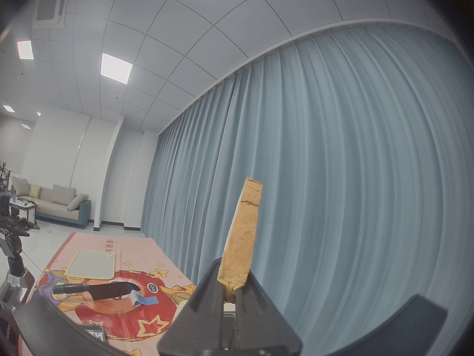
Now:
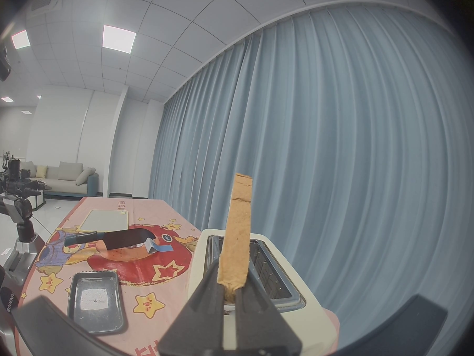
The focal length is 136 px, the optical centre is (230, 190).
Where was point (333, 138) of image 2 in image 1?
[323, 174]
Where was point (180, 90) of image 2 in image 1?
[174, 122]
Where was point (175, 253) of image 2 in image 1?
[160, 307]
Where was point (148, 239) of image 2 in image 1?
[133, 291]
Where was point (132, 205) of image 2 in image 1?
[119, 246]
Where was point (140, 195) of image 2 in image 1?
[133, 225]
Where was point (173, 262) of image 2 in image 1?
[157, 317]
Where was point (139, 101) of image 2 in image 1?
[135, 131]
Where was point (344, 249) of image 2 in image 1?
[339, 287]
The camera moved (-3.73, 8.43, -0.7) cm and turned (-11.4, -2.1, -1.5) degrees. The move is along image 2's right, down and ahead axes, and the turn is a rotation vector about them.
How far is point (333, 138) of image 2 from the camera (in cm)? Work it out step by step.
Match in image 1: (323, 174)
Lens distortion: too large to triangulate
Depth: about 58.8 cm
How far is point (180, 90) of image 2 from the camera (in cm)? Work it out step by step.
Match in image 1: (174, 122)
Lens distortion: too large to triangulate
Depth: about 249.1 cm
